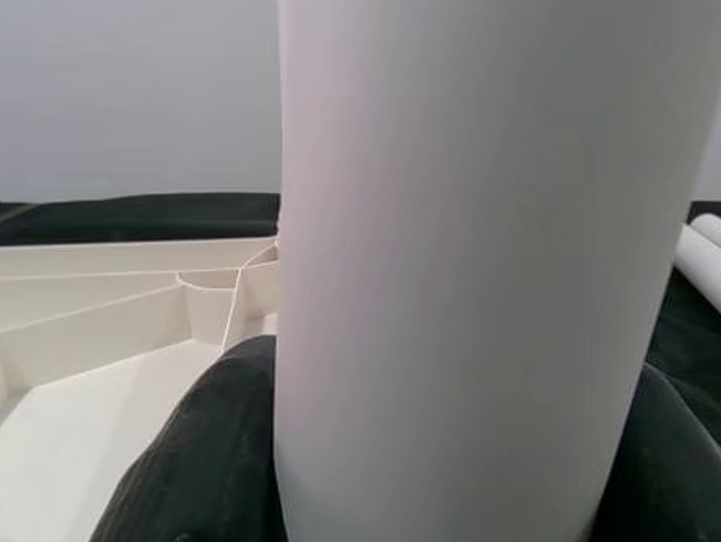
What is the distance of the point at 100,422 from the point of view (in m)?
0.296

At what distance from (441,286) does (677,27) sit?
27 millimetres

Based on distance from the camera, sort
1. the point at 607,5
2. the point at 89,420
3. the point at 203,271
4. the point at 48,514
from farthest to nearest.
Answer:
1. the point at 203,271
2. the point at 89,420
3. the point at 48,514
4. the point at 607,5

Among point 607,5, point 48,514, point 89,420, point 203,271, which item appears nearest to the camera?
point 607,5

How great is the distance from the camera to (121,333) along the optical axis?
0.351 m

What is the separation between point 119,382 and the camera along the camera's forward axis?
33.0 centimetres

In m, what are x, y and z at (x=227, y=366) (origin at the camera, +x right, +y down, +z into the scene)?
(-0.015, 0.011, 0.071)

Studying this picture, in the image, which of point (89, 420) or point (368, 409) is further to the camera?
point (89, 420)

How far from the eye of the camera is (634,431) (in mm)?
62

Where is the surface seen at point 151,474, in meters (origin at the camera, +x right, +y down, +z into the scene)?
(-0.019, 0.019, 0.058)

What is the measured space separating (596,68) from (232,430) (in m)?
0.046

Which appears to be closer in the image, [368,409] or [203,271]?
[368,409]

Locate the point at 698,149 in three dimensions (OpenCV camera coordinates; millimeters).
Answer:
(30, -11, 58)

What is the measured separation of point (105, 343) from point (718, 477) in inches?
13.22

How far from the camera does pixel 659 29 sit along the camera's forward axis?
5.1 centimetres

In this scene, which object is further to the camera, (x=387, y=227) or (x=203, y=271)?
(x=203, y=271)

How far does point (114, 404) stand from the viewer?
0.310m

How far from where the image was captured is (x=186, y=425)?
6.3 cm

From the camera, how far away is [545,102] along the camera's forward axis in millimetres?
52

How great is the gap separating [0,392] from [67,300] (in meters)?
0.081

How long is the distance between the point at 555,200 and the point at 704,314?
0.381 metres

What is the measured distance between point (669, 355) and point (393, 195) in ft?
1.103

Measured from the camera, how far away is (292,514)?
6.2cm
